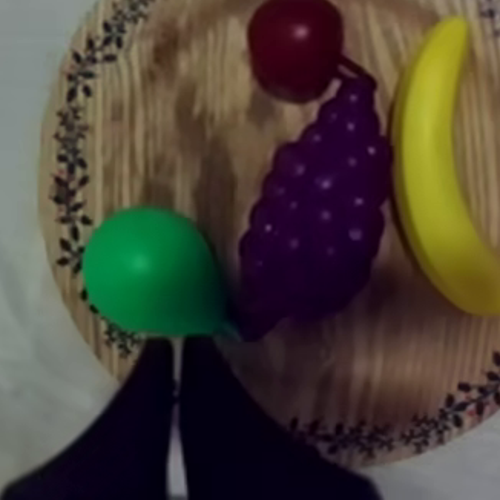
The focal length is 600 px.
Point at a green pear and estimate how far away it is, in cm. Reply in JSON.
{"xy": [154, 272], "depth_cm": 29.4}
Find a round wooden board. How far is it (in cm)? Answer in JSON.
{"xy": [154, 108], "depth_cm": 34.7}
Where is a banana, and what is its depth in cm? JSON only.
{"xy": [453, 171], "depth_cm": 25.8}
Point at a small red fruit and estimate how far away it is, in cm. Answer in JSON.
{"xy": [295, 45], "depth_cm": 27.2}
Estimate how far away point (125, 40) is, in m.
0.343
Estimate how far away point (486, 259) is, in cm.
25.7
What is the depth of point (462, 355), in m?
0.287
